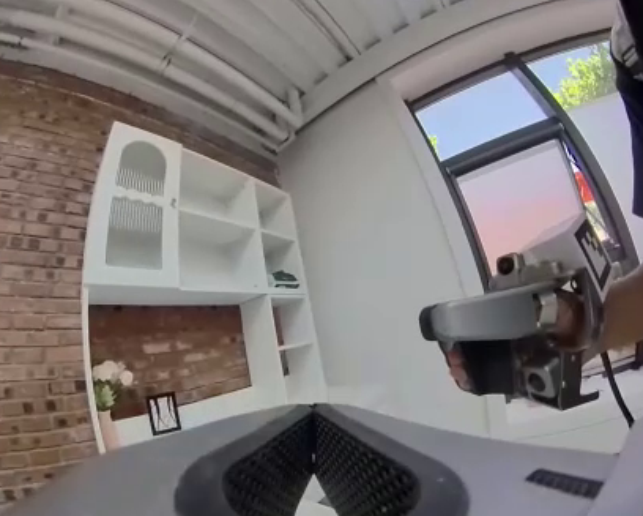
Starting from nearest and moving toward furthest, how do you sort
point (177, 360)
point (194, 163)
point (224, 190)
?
1. point (177, 360)
2. point (194, 163)
3. point (224, 190)

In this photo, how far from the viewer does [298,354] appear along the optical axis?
126.2cm

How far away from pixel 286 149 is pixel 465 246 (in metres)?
1.718

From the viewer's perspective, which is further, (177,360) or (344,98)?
(344,98)

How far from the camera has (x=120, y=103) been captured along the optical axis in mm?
1071

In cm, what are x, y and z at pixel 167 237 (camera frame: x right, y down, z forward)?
(-55.7, -8.4, 77.5)

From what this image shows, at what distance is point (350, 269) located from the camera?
1.505 meters

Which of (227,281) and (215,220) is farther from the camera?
(227,281)

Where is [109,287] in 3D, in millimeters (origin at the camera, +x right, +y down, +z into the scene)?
(-660, 79, 584)

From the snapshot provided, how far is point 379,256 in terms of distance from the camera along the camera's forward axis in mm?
1417

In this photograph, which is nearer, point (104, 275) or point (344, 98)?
point (104, 275)

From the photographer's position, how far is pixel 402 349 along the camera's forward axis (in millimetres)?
1215

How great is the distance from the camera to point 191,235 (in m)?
1.086

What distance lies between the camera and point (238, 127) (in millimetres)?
1653

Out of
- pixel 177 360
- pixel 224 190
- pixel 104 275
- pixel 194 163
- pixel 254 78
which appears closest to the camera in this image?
pixel 104 275

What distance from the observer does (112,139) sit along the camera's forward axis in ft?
2.267

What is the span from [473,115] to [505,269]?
189.0 centimetres

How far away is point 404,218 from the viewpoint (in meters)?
1.375

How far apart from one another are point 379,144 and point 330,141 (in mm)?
435

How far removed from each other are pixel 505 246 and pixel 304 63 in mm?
2001

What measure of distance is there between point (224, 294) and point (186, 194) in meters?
0.639

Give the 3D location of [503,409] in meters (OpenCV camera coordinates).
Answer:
(0.859, 0.678, 0.822)

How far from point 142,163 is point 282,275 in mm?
841
